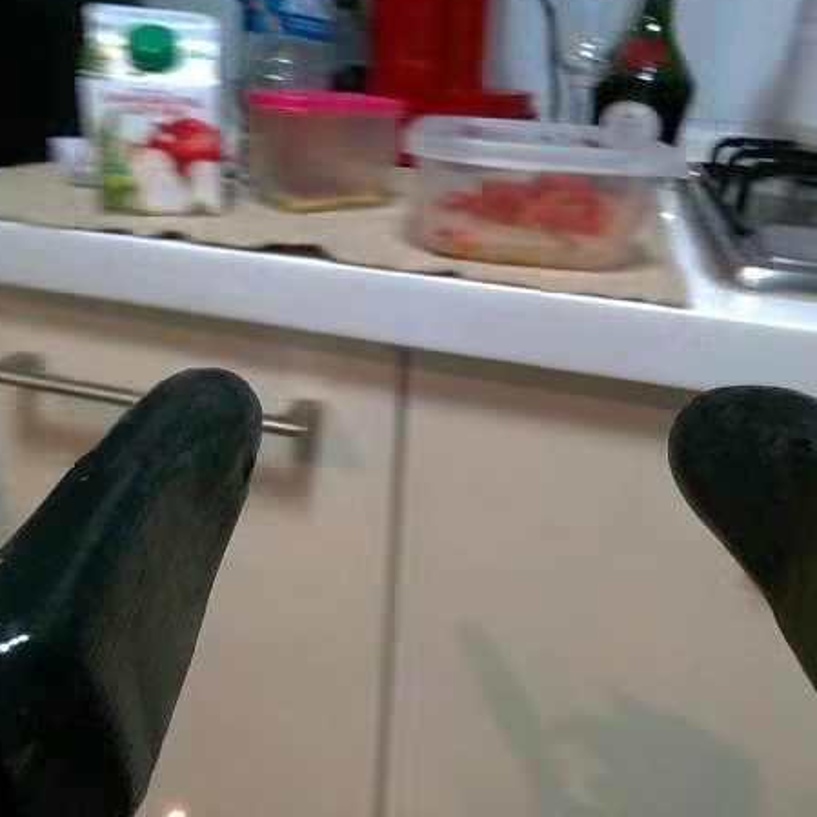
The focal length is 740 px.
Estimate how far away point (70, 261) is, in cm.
38.6
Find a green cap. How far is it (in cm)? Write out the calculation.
Position in the image: (151, 42)
Endpoints: (130, 48), (177, 48)
Apparent span = 177 - 130 = 47 px
Real span ≈ 2.4 cm
Depth = focal length · real span / apparent span = 740 · 2.4 / 47 = 37.8 cm
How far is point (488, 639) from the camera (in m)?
0.42
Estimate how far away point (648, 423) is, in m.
0.35
